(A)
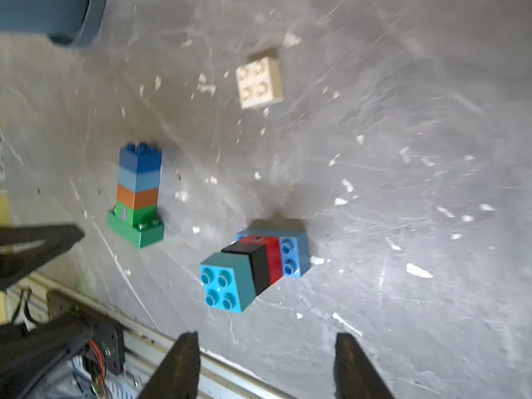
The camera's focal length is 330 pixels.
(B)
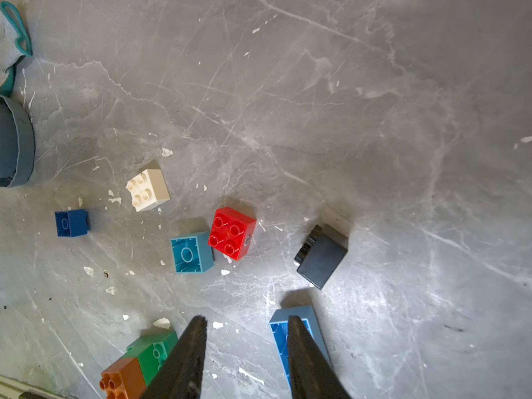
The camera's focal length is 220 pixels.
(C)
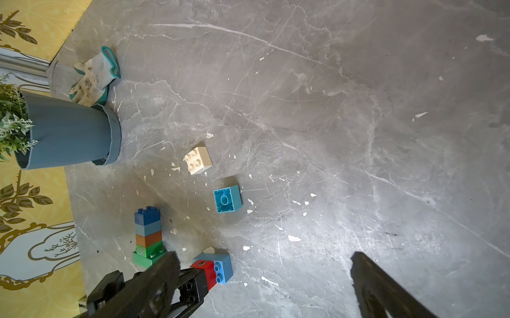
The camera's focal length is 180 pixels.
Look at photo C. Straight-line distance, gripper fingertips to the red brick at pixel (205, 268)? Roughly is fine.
8 inches
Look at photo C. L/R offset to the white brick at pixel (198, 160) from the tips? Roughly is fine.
Left: 4 inches
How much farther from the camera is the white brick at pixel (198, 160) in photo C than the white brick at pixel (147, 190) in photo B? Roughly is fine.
2 inches
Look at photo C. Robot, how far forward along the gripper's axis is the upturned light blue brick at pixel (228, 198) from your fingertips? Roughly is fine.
6 inches
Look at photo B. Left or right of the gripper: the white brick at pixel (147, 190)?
Left
